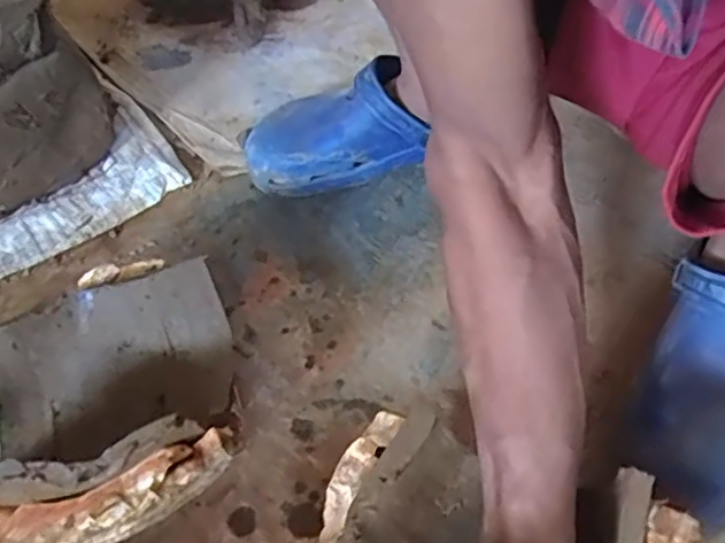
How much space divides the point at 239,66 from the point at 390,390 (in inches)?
18.21

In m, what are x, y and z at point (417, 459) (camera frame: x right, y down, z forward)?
(0.031, 0.106, 0.385)

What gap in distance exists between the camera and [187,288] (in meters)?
0.47

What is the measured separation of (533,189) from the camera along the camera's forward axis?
389mm

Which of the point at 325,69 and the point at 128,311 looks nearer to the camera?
the point at 128,311

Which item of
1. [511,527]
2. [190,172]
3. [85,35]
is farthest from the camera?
[85,35]

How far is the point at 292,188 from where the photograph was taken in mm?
642

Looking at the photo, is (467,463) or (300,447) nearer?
(467,463)

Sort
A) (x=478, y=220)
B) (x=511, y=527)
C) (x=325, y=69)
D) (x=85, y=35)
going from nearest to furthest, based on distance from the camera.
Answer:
(x=511, y=527) < (x=478, y=220) < (x=325, y=69) < (x=85, y=35)

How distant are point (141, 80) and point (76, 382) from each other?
43.0 cm

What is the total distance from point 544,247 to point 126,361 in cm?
29.8

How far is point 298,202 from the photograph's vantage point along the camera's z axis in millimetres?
644

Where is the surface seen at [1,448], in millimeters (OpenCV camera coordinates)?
(-243, 119, 459)

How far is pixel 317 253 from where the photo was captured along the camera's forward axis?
60.5 cm

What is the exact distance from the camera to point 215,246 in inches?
24.39

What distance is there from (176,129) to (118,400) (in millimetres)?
345

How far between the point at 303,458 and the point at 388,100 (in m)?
0.31

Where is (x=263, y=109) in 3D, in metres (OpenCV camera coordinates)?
(-0.109, -0.178, 0.737)

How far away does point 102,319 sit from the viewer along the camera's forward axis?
47.2 cm

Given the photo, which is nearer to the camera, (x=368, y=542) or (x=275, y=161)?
(x=368, y=542)

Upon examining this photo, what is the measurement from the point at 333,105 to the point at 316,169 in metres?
0.06

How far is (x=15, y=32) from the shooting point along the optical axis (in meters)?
0.54

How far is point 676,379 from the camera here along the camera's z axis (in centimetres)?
43.6
